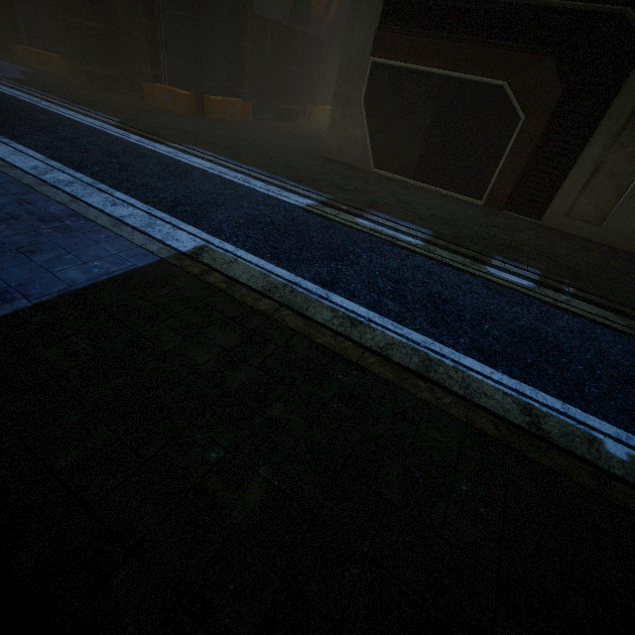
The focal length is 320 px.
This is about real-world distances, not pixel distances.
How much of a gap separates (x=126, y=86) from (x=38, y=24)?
7.32m

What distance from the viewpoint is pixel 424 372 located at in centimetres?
375

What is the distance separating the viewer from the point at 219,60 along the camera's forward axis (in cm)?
1443

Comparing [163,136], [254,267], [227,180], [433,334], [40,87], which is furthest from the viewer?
[40,87]

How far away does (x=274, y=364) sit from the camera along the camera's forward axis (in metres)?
3.39

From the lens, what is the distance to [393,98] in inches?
420

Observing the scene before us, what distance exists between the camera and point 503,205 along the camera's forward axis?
1037cm

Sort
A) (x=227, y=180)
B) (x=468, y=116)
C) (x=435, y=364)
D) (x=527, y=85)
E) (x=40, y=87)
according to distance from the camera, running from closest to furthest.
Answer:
1. (x=435, y=364)
2. (x=227, y=180)
3. (x=527, y=85)
4. (x=468, y=116)
5. (x=40, y=87)

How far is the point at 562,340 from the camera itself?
479cm

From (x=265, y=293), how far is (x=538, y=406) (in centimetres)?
361

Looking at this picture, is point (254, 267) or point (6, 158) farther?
point (6, 158)

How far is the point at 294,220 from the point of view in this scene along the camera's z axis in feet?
22.2

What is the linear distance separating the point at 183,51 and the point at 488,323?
666 inches

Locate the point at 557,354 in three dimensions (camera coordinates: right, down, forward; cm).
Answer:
(338, 52, 447)

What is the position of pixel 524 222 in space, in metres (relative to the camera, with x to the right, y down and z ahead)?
(6.39, -2.93, 9.81)

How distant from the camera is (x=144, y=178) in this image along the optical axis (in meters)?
7.23

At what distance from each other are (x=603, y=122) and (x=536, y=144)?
148 cm

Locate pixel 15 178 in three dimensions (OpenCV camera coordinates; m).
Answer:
(-5.68, -2.62, 5.97)

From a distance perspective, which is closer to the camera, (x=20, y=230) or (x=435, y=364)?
(x=435, y=364)

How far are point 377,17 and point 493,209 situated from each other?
23.0 ft

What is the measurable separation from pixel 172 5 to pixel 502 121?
13.9 metres

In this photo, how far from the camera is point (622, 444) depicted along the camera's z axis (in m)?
3.35

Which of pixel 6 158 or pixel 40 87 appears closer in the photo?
pixel 6 158
